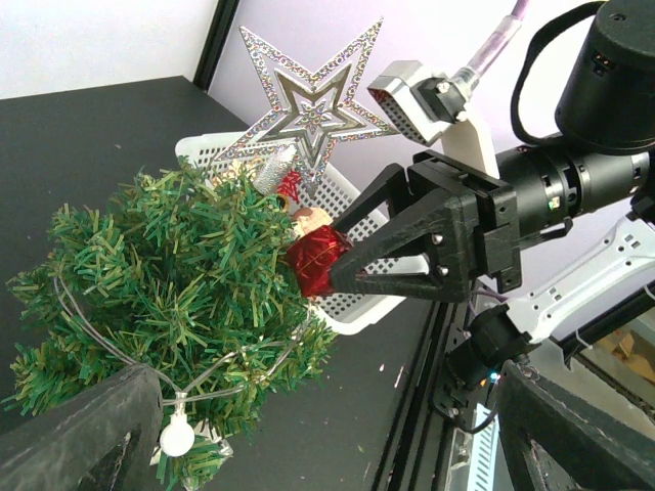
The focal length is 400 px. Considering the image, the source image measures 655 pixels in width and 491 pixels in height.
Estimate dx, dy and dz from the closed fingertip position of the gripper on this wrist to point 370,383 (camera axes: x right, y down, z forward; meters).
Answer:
(0.057, 0.153, 0.459)

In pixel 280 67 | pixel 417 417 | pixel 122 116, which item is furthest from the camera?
pixel 122 116

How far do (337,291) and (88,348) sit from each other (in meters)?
0.135

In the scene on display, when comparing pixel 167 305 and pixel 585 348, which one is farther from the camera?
pixel 585 348

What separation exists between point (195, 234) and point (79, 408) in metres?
0.148

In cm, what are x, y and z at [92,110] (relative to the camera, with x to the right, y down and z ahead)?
(-38.6, -22.5, 65.0)

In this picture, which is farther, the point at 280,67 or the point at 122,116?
the point at 122,116

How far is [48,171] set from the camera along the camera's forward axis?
527mm

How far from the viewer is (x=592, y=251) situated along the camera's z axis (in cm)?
50.1

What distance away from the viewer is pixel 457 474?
0.519m

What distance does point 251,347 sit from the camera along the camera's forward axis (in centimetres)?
20.8

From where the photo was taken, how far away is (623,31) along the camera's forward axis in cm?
18.2

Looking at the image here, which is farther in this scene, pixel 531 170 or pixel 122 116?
pixel 122 116

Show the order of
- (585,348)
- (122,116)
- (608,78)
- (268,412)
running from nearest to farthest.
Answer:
(608,78)
(268,412)
(122,116)
(585,348)

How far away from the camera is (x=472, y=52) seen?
71.4cm

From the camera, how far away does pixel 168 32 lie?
0.759 meters

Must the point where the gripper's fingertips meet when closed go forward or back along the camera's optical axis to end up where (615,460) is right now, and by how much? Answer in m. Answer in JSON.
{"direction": "back", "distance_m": 0.039}

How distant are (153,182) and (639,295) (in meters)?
0.889

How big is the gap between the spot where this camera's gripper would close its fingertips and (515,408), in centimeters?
4.0

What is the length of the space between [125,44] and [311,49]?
13.70 inches

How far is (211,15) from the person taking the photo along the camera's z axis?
83.2 cm

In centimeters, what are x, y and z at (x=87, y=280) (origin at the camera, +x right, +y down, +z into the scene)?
(-13.2, 1.8, 21.9)

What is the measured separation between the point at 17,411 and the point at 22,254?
177mm

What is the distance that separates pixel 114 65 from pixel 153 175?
0.248 meters

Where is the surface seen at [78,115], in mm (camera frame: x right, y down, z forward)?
(-395, -210, 626)

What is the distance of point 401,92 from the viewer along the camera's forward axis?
0.200 metres

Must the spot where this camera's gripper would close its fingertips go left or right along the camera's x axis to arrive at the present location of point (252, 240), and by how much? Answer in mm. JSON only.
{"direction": "left", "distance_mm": 39}
